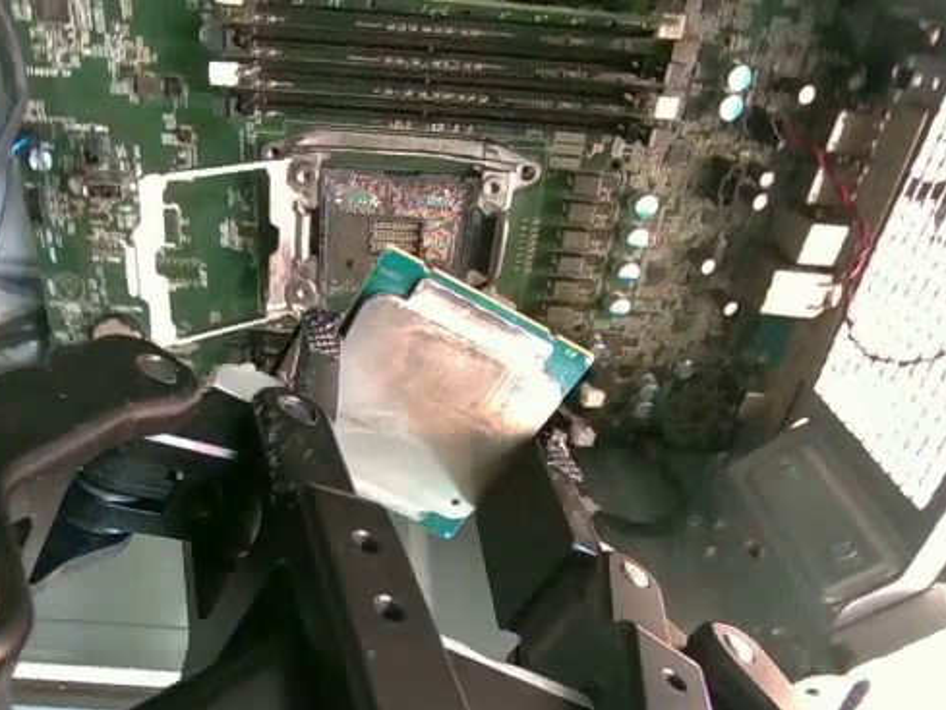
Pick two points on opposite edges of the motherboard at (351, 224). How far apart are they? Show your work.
True size ≈ 30.0 cm
Edges: (33, 224), (846, 224)
Size in the image = 846 - 33 = 813 px
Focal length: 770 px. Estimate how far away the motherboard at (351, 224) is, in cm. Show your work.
Depth = focal length × true size / size in the image = 770 × 30.0 / 813 = 28.4 cm
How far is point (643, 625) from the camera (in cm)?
10.6
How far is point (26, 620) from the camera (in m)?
0.06
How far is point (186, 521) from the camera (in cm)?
10.8
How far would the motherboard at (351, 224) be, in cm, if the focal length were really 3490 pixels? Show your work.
Depth = focal length × true size / size in the image = 3490 × 30.0 / 813 = 128.8 cm
